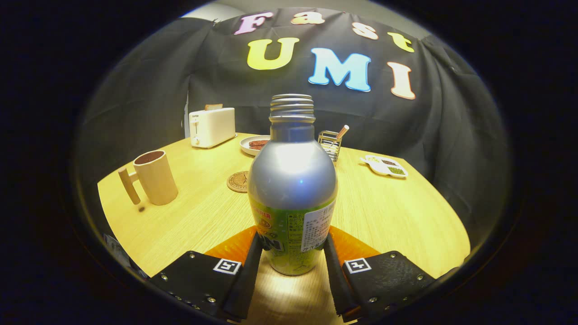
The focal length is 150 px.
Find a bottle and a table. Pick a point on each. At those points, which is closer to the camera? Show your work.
Bottle: at (292, 181), depth ≈ 7.8 cm
Table: at (398, 211), depth ≈ 24.1 cm
Compare the depths: 7.8 < 24.1
Closer to the camera: bottle
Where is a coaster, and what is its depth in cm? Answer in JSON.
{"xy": [237, 182], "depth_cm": 32.0}
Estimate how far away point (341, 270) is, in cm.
6.7
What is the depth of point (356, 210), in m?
0.255
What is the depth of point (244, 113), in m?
0.786
